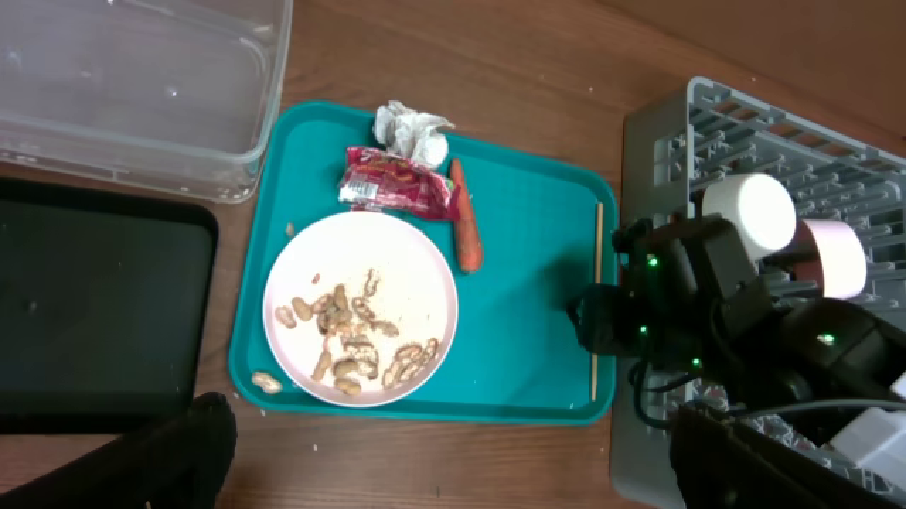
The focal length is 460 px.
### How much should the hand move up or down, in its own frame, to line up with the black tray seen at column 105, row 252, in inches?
down by 3.8 inches

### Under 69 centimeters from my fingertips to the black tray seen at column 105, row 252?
yes

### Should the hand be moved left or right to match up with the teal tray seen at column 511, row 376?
right

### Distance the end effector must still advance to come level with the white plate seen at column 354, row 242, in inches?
13.6 inches

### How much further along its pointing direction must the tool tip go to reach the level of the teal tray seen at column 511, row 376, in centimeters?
32.5 centimeters

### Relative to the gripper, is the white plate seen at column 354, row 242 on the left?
yes

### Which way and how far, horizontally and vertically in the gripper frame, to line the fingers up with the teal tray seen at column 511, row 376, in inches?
right by 2.4 inches, down by 10.6 inches

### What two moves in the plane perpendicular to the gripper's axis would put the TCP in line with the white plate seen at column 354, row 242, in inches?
left by 3.9 inches, down by 4.6 inches

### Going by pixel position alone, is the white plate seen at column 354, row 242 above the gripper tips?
yes

